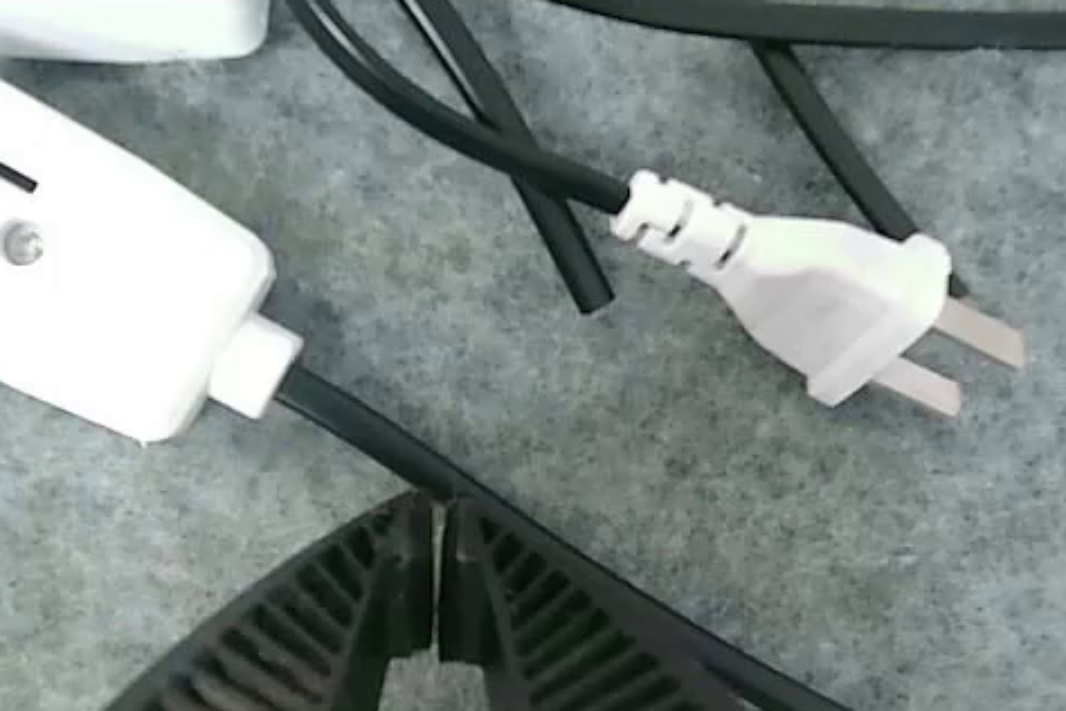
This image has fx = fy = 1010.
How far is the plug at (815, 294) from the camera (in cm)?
13.2
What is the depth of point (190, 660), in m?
0.095
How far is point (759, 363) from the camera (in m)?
0.141
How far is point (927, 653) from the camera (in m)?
0.140
